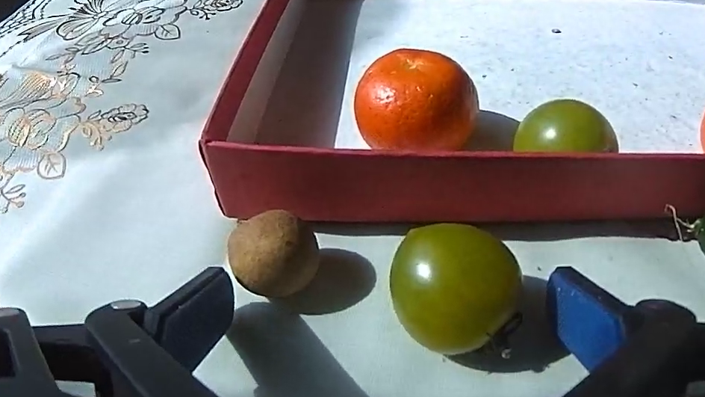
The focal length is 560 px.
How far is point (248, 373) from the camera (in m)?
0.139
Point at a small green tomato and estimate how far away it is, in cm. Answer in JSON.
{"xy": [563, 128], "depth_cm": 16.9}
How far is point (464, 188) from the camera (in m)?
0.167
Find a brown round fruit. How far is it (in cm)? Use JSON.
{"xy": [272, 253], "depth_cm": 14.9}
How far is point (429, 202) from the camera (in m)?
0.171
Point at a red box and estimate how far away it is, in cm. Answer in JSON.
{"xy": [555, 181], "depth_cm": 16.2}
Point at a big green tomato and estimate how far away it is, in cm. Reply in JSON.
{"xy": [453, 286], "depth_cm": 13.0}
